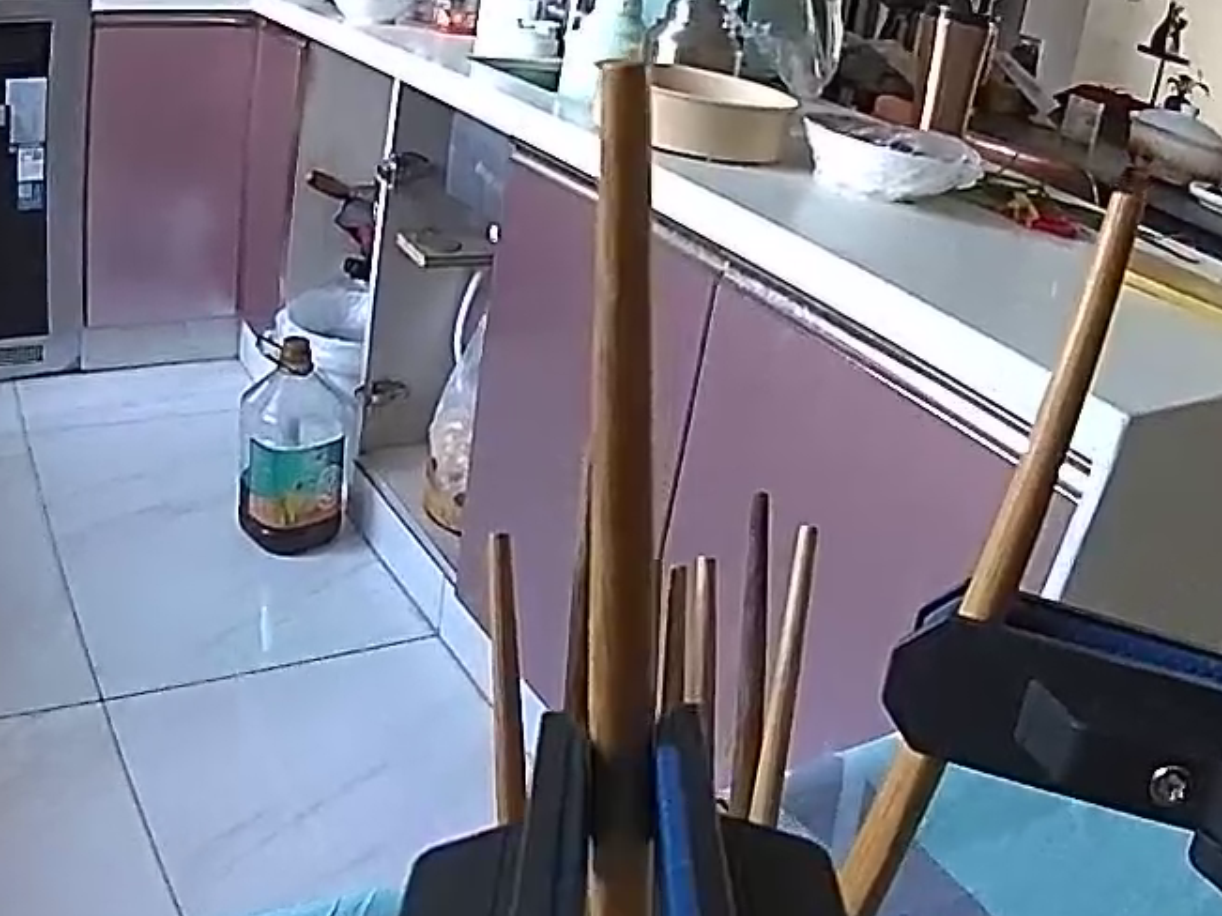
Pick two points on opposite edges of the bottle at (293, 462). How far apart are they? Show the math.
Real span ≈ 35.7 cm
Edges: (291, 554), (296, 337)
Span in pixels = √((296 - 291)² + (554 - 337)²) = 217 px
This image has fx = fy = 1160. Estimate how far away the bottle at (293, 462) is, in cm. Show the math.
Distance = focal length × real span / span in pixels = 1160 × 35.7 / 217 = 190.8 cm
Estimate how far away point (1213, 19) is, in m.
4.484
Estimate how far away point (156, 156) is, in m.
2.162
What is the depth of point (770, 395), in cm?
105.5
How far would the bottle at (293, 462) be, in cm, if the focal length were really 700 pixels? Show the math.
Distance = focal length × real span / span in pixels = 700 × 35.7 / 217 = 115.2 cm
